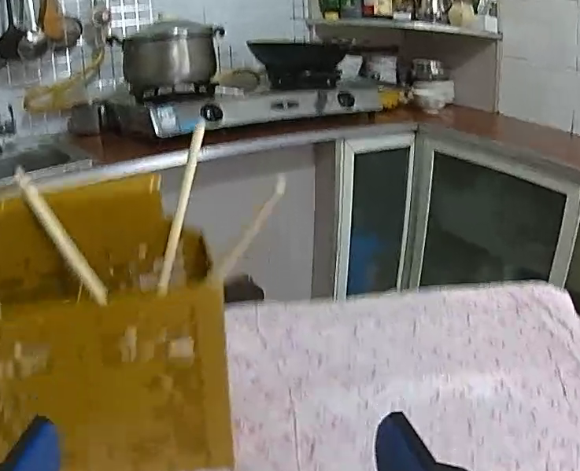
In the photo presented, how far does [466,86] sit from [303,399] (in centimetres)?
183.9

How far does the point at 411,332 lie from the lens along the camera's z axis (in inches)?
16.29

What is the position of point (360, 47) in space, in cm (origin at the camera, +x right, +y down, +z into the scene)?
(21.6, -54.1, 131.7)

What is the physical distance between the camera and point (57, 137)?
50.08 inches

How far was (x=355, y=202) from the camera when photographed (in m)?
1.390

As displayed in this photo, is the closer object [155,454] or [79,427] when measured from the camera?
[79,427]

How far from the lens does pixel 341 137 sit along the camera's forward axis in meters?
1.276

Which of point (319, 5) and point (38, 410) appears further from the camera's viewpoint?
point (319, 5)

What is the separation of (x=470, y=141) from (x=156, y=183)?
1.193m

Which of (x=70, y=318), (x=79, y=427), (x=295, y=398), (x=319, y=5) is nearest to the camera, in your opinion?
(x=70, y=318)

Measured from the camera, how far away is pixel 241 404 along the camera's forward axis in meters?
0.326

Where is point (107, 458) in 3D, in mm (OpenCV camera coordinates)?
(-104, 129, 246)

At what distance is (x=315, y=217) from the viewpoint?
1402 mm

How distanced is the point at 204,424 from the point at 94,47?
4.561 ft

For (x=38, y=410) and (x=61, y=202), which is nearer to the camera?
(x=38, y=410)

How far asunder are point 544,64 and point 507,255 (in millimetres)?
799

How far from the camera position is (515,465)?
0.268 meters

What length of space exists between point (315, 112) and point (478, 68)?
0.935 metres

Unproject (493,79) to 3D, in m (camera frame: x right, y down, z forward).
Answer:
(0.822, -0.628, 1.741)

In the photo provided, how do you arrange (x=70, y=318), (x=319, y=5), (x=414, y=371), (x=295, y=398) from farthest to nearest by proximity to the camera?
(x=319, y=5) > (x=414, y=371) > (x=295, y=398) > (x=70, y=318)

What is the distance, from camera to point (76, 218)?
26.8 centimetres

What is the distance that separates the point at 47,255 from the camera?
269 mm

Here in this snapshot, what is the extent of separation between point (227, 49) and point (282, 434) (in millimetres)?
1562
